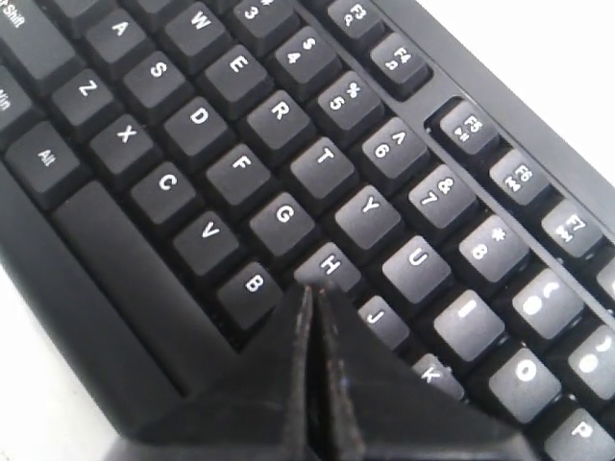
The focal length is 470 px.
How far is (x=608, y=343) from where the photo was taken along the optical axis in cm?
12.2

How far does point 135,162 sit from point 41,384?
0.072 m

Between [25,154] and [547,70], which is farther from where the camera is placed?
[547,70]

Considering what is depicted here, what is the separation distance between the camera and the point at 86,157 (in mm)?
139

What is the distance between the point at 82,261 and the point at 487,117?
0.122 meters

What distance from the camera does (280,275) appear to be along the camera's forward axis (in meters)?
0.129

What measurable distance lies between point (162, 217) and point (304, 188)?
0.132 feet

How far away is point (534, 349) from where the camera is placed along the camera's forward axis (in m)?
0.124

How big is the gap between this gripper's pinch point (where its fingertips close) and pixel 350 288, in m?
0.018

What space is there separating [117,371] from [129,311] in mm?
17

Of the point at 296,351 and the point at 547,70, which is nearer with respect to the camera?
the point at 296,351

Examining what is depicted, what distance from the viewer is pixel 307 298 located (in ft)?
0.346

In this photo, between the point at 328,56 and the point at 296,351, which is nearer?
the point at 296,351

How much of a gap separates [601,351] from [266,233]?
91mm

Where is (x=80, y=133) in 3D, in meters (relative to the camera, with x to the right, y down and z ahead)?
(-0.066, -0.023, 0.139)

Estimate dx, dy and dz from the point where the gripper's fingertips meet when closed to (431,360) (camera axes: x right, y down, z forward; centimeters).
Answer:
(3.1, 0.5, 0.2)

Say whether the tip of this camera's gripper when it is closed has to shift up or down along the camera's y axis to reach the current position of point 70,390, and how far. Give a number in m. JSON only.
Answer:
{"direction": "down", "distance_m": 0.019}

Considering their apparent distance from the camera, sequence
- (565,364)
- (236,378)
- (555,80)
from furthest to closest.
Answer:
(555,80) → (565,364) → (236,378)

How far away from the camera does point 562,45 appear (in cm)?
16.5

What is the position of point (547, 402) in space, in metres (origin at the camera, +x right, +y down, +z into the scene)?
(0.060, 0.048, 0.119)

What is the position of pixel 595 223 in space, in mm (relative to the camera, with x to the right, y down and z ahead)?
(78, 3, 129)

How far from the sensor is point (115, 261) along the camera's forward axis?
132mm

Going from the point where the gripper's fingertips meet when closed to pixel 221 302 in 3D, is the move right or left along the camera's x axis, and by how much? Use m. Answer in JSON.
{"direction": "left", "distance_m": 0.025}

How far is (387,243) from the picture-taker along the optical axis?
0.130 metres

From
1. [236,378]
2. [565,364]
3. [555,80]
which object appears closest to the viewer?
[236,378]

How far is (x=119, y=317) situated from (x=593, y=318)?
0.126 m

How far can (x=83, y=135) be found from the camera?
0.139m
